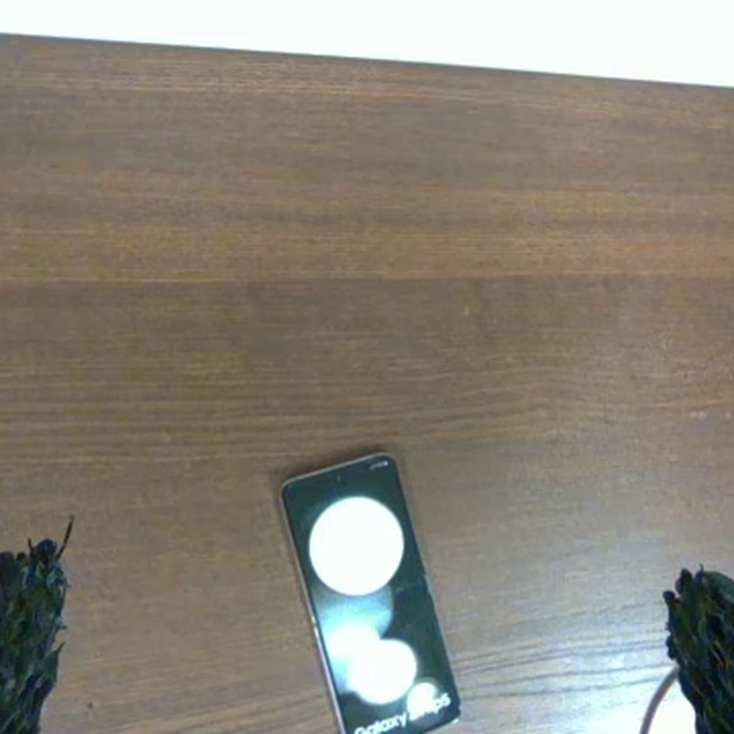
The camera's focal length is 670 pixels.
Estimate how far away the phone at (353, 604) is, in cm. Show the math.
True size ~ 7.1 cm
Edges: (312, 615), (428, 586)
Size in pixels = sqrt((428 - 312)**2 + (615 - 586)**2) = 120 px
Distance = focal length * true size / size in pixels = 670 * 7.1 / 120 = 39.6 cm
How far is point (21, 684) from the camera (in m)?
0.085
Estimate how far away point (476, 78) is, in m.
0.452
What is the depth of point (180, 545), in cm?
37.0
